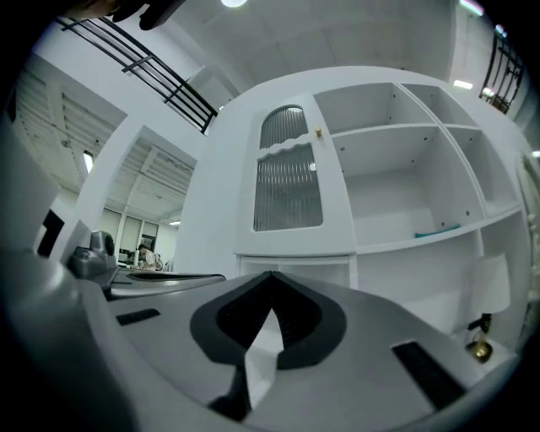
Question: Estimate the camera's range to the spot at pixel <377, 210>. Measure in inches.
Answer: Close to 15.7 in.

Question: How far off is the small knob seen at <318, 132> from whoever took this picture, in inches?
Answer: The camera is 12.2 in from the small knob seen at <318, 132>.

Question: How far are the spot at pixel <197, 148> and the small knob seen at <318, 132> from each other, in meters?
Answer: 1.731 m or so.

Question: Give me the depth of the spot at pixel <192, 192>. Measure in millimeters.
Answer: About 1182 mm.

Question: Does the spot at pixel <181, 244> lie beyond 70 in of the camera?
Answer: No.

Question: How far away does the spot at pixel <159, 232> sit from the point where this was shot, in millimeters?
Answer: Approximately 4914 mm.

